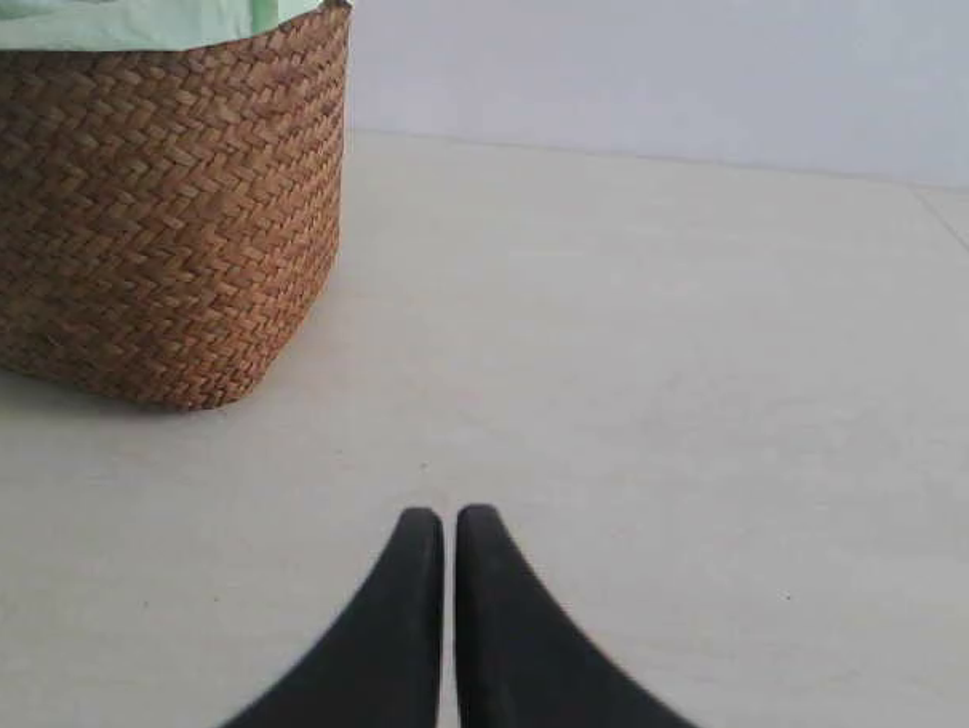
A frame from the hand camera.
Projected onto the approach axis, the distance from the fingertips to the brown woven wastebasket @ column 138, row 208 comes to 193 millimetres.
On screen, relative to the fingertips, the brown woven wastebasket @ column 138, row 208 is higher.
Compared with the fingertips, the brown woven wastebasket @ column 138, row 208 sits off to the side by 114 millimetres left.
